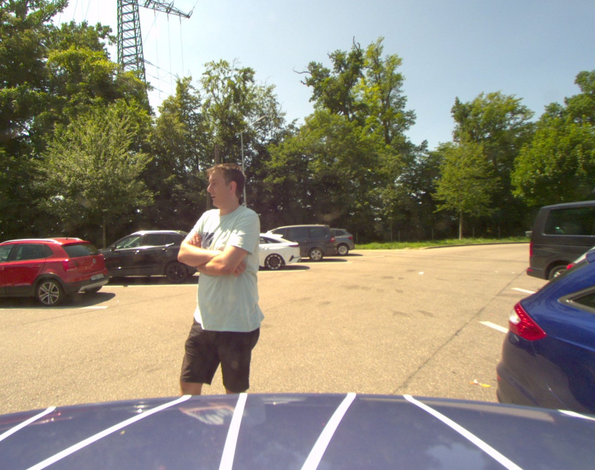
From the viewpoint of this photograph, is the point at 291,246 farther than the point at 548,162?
No

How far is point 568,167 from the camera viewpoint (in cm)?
2738

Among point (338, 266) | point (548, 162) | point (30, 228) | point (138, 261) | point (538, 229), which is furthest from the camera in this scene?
point (548, 162)

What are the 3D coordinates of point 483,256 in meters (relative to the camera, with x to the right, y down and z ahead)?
(8.92, 1.07, 17.63)

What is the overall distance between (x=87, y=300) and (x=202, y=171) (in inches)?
886

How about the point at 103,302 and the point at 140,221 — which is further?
the point at 140,221

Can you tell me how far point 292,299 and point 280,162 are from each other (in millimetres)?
21007

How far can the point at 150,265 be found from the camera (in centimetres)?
884

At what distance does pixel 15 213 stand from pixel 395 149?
3380 centimetres

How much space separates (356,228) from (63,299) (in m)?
27.2

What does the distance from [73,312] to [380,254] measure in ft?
53.9

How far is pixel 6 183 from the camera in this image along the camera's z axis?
1738 centimetres

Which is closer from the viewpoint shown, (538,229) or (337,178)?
(538,229)

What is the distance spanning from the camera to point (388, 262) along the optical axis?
1556 cm

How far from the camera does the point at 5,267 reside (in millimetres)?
5996

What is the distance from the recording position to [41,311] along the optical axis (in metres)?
6.21

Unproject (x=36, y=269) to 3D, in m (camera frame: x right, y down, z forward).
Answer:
(-5.59, 0.73, 6.02)

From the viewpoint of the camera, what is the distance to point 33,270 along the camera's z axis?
597 centimetres

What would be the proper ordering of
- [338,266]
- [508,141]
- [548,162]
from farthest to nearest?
1. [508,141]
2. [548,162]
3. [338,266]

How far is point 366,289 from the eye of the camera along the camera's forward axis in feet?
29.0

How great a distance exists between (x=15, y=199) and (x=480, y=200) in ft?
117

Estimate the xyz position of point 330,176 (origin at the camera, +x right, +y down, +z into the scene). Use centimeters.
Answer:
(282, -541, 3049)

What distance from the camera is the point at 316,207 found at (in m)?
29.2
